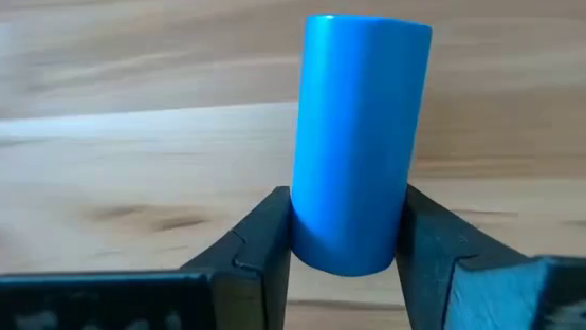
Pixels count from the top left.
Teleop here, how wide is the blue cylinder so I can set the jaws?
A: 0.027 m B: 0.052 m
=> A: 0.027 m
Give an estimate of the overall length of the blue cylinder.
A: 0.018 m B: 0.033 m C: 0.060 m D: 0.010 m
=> C: 0.060 m
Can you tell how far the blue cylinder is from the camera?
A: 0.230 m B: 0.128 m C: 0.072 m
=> C: 0.072 m
